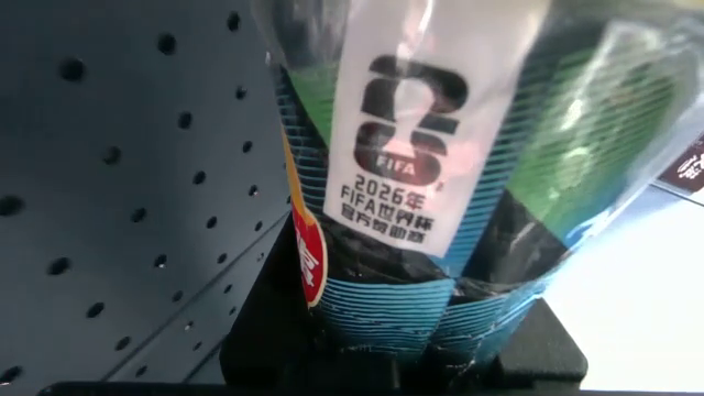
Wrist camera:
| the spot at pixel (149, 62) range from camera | 0.097 metres |
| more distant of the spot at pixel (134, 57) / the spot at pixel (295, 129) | the spot at pixel (134, 57) |
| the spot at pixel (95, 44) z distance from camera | 0.084 metres |
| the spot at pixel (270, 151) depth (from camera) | 0.167 metres |
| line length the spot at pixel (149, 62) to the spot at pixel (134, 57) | 0.004 metres |
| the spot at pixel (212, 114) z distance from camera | 0.127 metres |
